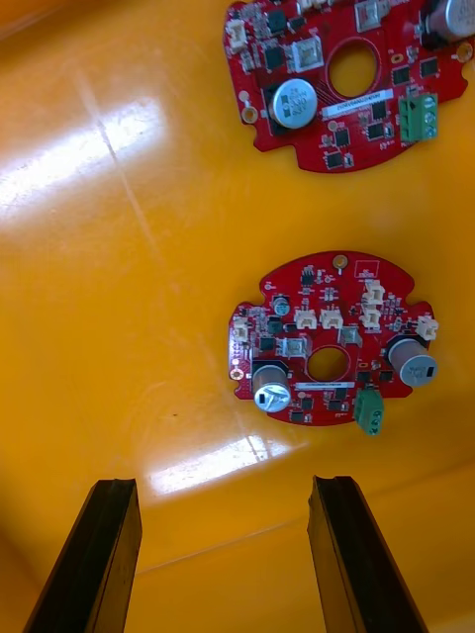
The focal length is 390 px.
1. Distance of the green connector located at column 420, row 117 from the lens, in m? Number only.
0.142
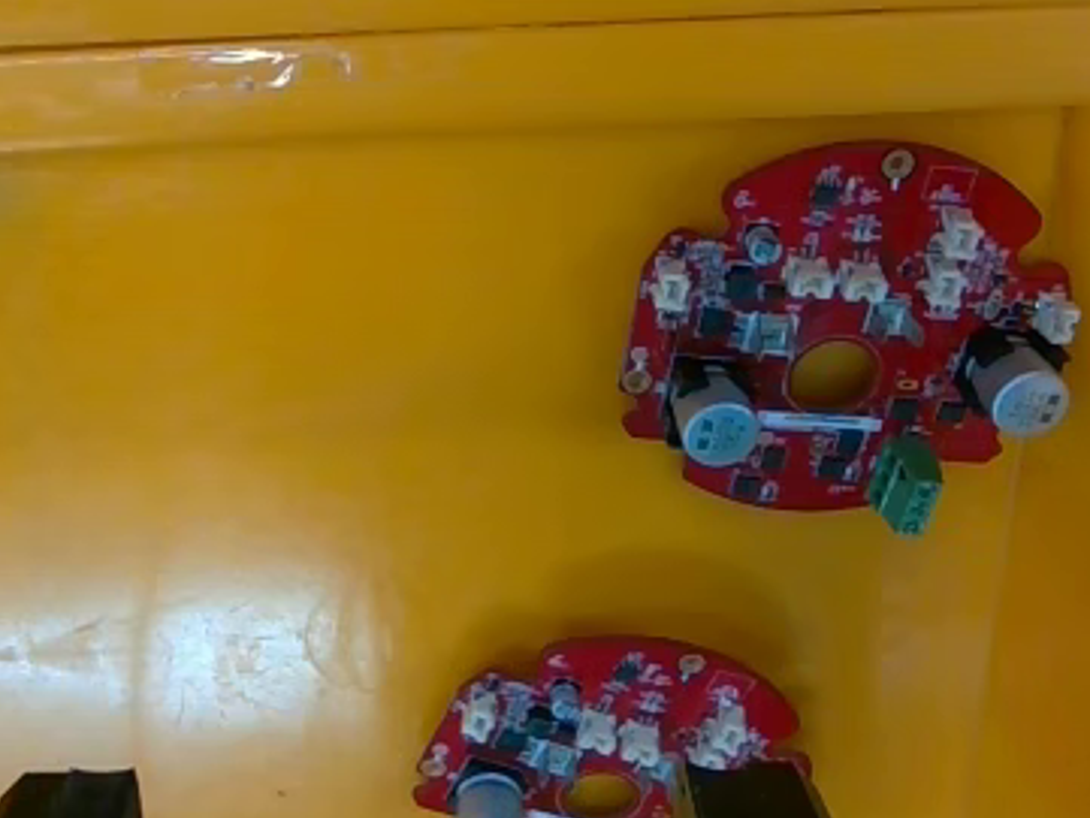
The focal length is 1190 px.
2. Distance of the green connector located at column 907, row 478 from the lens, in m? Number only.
0.254
